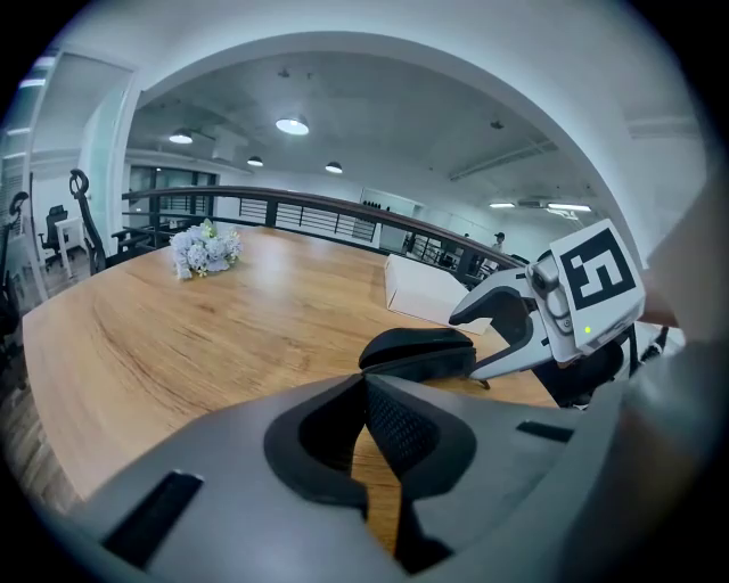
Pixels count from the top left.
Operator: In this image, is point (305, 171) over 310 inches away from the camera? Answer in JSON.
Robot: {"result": false}
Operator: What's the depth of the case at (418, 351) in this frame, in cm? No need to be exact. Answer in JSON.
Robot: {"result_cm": 17}
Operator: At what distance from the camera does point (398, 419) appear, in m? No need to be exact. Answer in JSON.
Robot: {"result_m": 0.07}
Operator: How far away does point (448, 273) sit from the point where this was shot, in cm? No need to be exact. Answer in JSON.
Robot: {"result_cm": 58}
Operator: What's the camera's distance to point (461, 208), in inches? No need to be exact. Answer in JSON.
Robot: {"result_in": 194}
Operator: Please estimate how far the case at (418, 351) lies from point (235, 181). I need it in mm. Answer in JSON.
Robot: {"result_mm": 6927}
